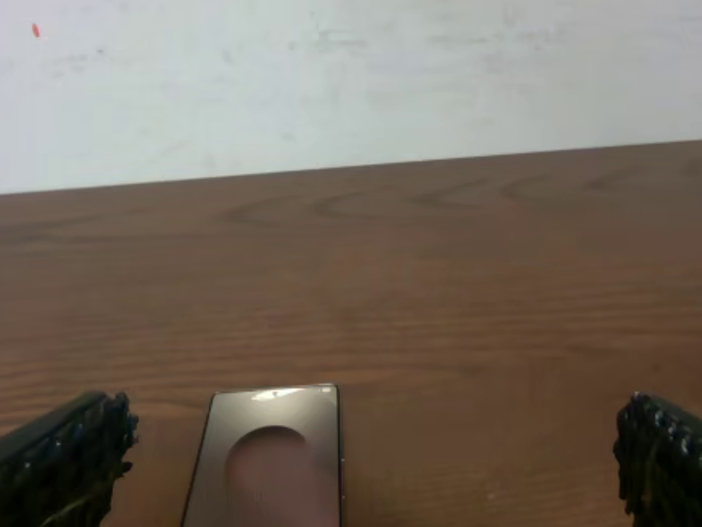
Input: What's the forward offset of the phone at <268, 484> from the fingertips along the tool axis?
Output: 11.5 centimeters
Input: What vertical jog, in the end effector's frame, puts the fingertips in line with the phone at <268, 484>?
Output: down: 16.0 centimeters
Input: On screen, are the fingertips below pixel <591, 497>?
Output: no
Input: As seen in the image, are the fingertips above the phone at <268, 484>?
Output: yes
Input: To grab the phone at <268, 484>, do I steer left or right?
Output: left
